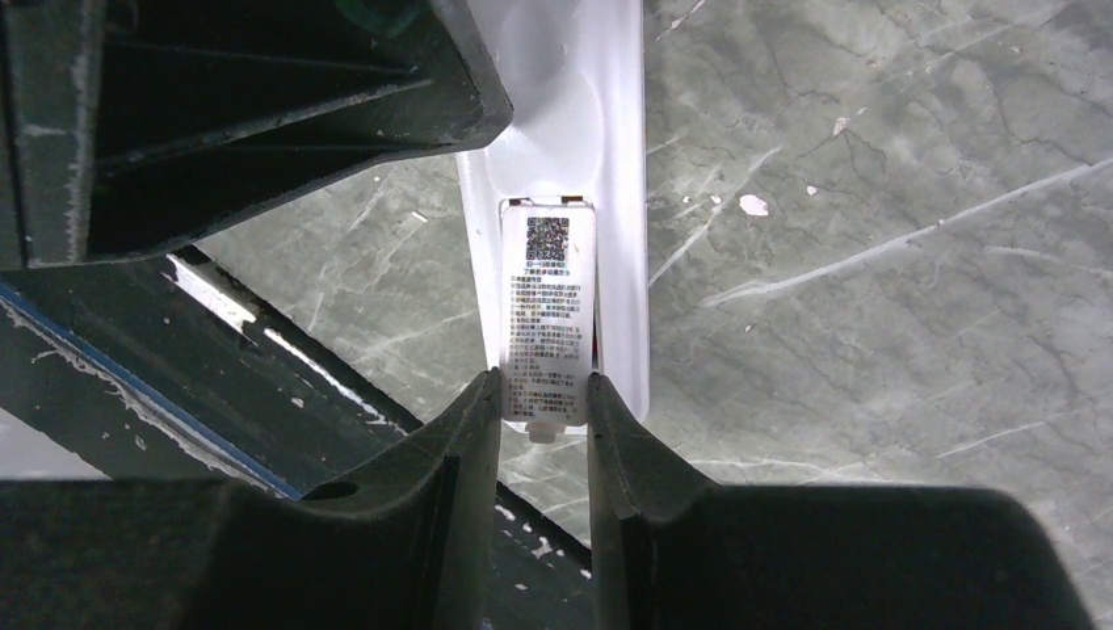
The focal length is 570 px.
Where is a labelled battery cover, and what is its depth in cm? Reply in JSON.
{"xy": [546, 301], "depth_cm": 14.1}
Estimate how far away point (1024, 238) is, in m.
0.151
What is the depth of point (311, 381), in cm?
20.7
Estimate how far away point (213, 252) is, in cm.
19.0
